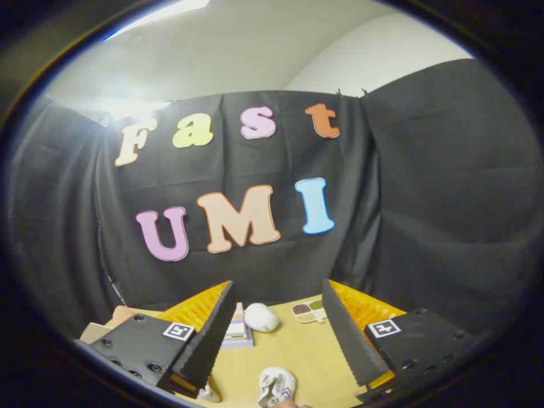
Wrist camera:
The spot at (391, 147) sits 0.907 m from the camera.
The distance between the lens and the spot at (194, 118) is 0.955 m.
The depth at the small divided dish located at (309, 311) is 0.661 m.
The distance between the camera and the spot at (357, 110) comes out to 1.069 m.
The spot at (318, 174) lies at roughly 0.998 m from the camera.
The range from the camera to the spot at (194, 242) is 0.876 m.
